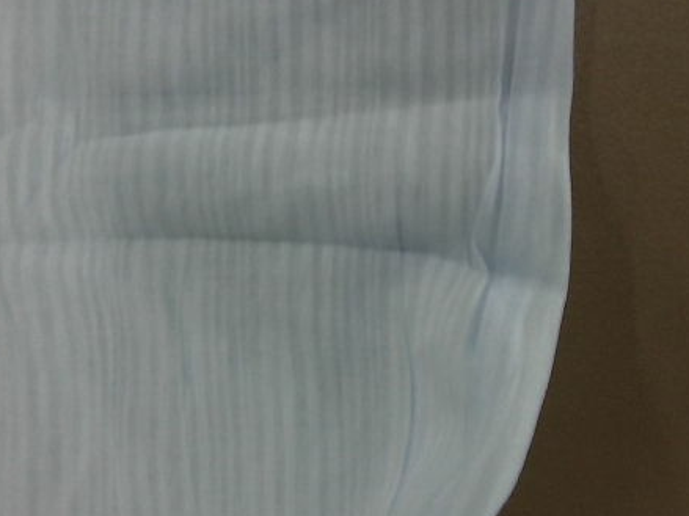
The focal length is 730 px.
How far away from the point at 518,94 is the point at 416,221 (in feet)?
0.13

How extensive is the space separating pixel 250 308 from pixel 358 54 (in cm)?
7.0

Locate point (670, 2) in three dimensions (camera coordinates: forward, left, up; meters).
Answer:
(0.171, -0.080, 0.063)

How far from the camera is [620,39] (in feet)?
0.57

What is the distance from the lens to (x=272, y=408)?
0.19 metres

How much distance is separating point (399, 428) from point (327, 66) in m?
0.09

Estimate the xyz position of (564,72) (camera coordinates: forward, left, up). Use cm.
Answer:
(17.4, -5.4, 4.6)

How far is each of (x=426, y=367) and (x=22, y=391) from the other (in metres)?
0.11

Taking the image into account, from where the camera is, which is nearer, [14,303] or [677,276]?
[677,276]

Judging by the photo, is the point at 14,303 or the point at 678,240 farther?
the point at 14,303

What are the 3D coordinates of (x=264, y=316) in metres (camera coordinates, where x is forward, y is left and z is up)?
(0.188, 0.020, -0.015)

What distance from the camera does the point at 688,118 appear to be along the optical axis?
172 millimetres

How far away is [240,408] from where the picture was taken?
19.0 centimetres

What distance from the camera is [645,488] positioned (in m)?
0.18

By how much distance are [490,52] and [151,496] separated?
14.3 cm

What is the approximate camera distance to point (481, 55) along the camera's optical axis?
6.97 inches

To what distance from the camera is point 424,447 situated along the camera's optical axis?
0.18 m

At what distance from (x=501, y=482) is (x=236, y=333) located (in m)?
0.08

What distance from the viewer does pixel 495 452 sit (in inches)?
7.00

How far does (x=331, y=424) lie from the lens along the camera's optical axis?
187mm
